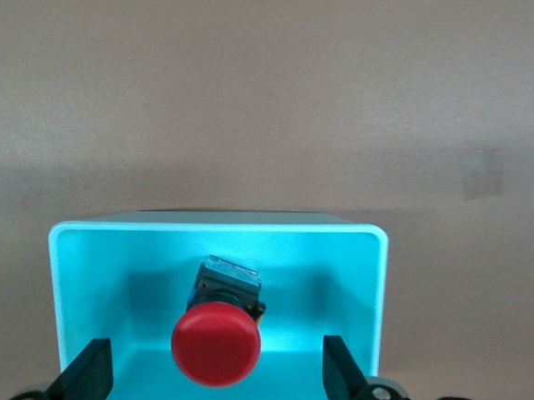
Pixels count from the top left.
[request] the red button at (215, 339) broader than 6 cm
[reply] no
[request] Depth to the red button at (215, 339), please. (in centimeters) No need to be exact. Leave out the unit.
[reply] 15
